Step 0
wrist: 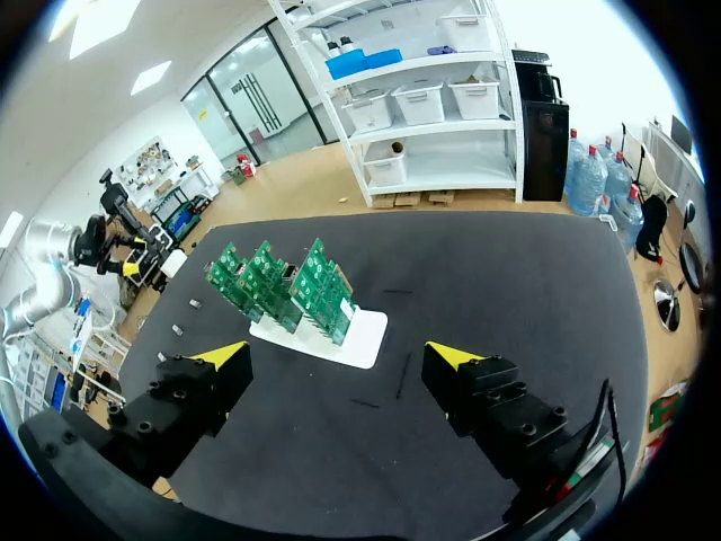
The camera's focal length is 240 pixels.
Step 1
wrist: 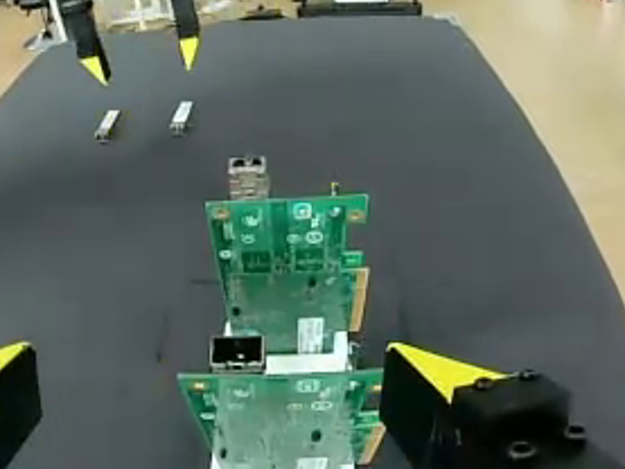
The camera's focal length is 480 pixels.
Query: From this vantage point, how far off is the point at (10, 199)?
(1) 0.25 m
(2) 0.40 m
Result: (2)
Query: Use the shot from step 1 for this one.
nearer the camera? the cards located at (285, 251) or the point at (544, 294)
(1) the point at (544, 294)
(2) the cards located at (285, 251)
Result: (2)
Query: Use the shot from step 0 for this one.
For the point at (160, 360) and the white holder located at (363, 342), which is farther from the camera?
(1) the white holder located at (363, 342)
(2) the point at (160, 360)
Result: (2)
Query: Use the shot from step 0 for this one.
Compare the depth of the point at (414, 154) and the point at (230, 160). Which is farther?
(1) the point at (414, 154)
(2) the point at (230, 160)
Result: (2)
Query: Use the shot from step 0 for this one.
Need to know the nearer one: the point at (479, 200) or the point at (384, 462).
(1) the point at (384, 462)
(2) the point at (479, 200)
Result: (1)
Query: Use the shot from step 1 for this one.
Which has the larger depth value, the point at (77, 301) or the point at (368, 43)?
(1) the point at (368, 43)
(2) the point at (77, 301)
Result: (1)
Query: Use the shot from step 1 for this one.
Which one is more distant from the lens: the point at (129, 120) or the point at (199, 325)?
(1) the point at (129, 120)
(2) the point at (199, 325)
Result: (1)
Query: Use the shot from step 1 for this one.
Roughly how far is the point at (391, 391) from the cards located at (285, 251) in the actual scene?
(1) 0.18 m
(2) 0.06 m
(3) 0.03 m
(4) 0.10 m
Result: (4)
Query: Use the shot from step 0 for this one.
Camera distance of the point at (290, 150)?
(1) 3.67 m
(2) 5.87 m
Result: (1)
